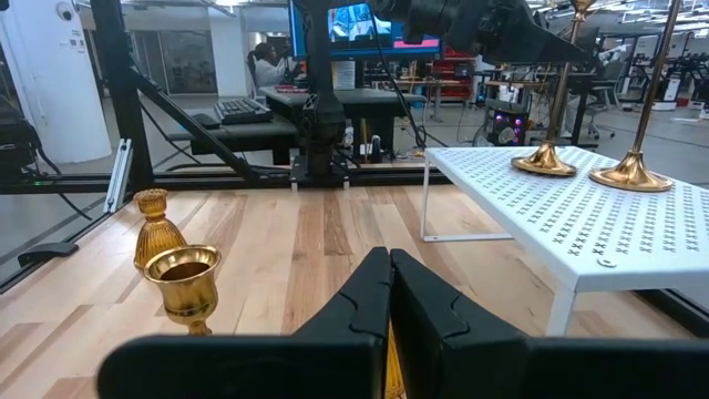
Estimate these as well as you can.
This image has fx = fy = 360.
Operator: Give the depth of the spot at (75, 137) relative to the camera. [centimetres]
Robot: 329.9 centimetres
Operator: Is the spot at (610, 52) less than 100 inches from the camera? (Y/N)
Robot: N
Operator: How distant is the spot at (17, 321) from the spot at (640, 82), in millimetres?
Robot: 5262 millimetres
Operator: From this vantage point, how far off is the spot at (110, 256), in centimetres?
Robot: 47.3 centimetres
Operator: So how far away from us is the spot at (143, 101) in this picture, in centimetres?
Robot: 70.6 centimetres
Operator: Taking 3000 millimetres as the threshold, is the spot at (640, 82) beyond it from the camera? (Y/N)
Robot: Y
